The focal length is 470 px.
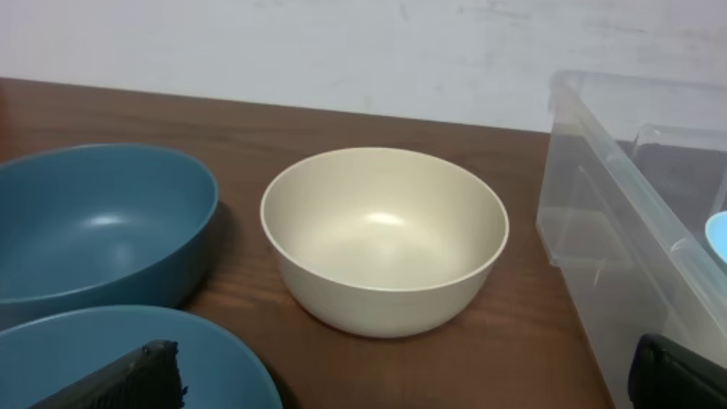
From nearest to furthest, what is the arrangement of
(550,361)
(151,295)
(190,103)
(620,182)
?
(620,182) < (151,295) < (550,361) < (190,103)

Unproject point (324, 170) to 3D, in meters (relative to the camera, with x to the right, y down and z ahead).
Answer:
(-0.029, -0.026, 0.367)

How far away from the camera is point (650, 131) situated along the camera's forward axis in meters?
0.37

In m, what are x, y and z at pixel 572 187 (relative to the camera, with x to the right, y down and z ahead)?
(0.143, -0.011, 0.312)

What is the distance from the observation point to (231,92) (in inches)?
24.42

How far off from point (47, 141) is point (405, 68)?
39.6cm

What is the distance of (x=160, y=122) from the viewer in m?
0.56

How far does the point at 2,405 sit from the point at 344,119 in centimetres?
44.4

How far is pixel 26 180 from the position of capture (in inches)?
13.64

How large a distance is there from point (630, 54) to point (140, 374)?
60.3 cm

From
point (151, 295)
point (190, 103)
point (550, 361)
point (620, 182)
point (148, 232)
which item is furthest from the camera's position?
point (190, 103)

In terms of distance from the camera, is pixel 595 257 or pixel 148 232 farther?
pixel 148 232

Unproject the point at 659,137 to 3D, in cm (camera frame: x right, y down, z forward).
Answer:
(24.8, -5.7, 37.4)

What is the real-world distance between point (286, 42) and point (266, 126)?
10.7 centimetres

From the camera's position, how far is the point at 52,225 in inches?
14.09

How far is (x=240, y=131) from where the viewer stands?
0.55 m

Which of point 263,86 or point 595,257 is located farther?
point 263,86

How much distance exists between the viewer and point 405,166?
382 millimetres

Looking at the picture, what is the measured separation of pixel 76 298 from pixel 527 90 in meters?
0.51

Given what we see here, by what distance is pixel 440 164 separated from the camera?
0.37 m

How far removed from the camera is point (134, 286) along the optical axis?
0.26 meters

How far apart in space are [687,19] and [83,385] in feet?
2.08

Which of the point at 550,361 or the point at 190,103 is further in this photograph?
the point at 190,103
